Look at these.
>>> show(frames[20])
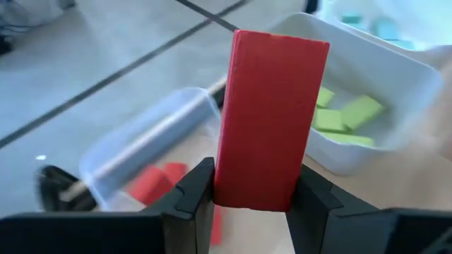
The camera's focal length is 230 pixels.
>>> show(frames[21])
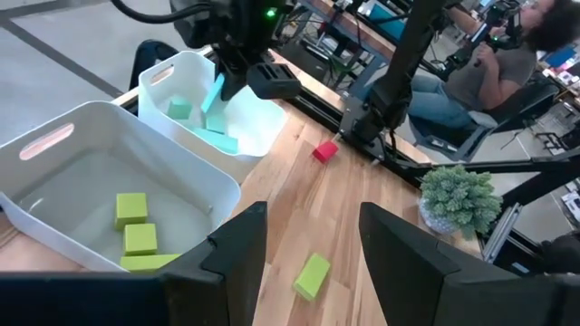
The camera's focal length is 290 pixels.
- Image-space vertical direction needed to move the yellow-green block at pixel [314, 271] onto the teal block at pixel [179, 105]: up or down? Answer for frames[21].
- up
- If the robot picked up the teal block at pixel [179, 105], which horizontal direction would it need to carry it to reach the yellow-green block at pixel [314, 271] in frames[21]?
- right
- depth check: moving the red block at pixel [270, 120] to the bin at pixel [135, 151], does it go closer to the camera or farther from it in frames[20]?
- farther
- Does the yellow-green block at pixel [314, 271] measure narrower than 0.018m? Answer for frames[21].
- no
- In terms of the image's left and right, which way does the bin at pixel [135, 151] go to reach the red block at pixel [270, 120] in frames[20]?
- right
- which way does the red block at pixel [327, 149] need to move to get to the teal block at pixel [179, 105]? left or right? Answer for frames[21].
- left
